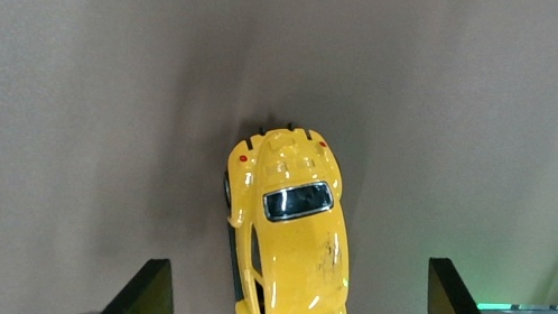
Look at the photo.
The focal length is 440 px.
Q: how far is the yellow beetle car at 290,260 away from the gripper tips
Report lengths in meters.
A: 0.009
